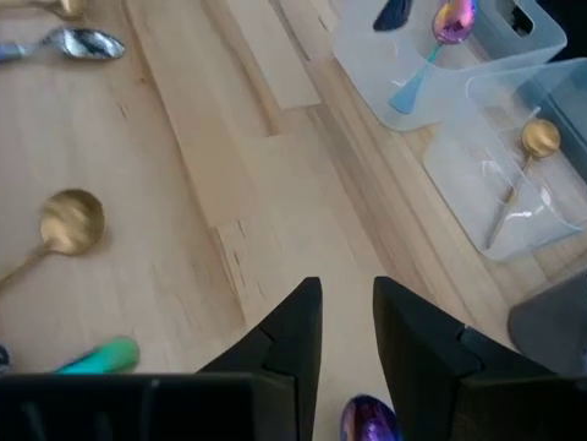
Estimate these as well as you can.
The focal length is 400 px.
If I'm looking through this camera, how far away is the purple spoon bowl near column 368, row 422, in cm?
21.2 centimeters
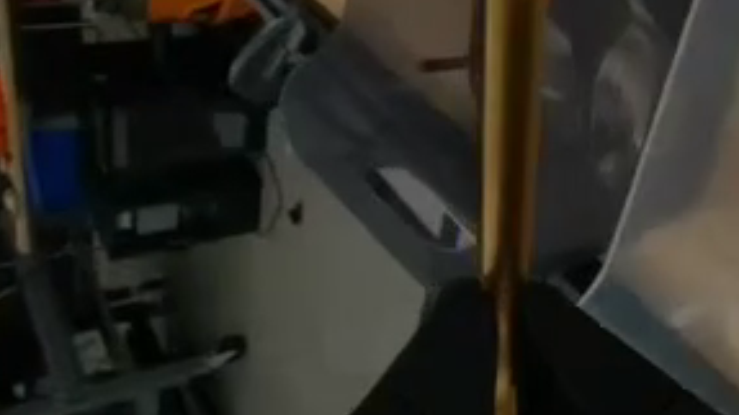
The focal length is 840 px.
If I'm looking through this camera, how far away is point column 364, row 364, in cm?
250.8 centimeters
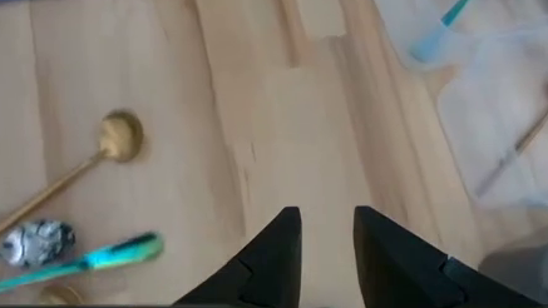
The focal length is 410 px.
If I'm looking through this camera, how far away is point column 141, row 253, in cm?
30.2 centimeters
